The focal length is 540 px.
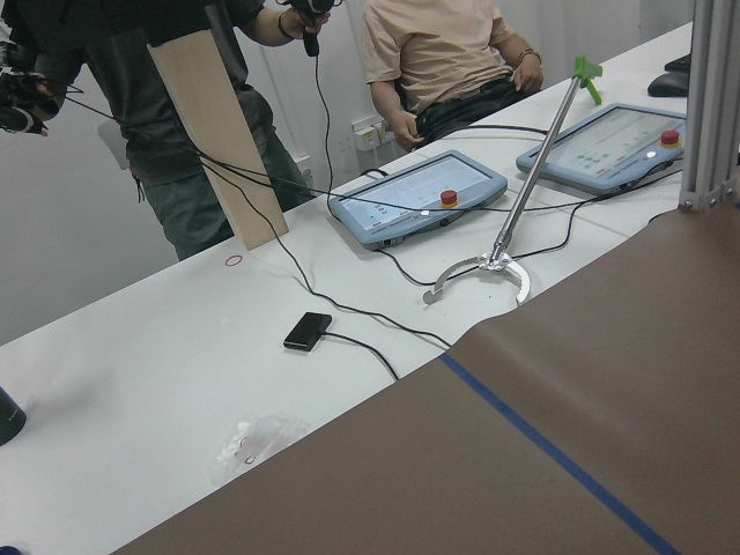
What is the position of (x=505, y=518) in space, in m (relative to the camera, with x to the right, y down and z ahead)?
(0.102, 0.180, 0.403)

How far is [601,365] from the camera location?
495mm

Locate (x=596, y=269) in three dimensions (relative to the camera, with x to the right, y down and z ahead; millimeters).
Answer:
(254, -11, 604)

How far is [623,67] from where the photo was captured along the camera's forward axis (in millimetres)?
1360

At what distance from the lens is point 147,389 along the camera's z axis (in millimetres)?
801

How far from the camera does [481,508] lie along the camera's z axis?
414 mm

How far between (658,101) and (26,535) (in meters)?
1.342

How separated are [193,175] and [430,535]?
1.119 meters

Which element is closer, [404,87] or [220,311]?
[220,311]

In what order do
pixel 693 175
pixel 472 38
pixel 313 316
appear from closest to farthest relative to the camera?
pixel 693 175 → pixel 313 316 → pixel 472 38

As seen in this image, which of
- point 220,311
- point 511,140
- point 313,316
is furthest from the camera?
point 511,140

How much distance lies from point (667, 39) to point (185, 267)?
4.597 feet

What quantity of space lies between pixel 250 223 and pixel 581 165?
0.619m

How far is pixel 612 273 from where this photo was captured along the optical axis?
59.2 centimetres

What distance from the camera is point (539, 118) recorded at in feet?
4.013

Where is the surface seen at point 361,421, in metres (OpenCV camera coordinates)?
(-0.008, 0.135, 0.511)

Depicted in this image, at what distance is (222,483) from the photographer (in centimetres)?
62.8

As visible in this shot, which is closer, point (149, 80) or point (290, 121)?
point (149, 80)

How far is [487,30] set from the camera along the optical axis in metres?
1.902

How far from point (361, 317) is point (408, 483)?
15.20 inches

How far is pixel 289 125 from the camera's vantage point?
235.6cm

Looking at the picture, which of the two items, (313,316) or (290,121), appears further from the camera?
(290,121)

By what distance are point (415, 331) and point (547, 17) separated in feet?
7.283
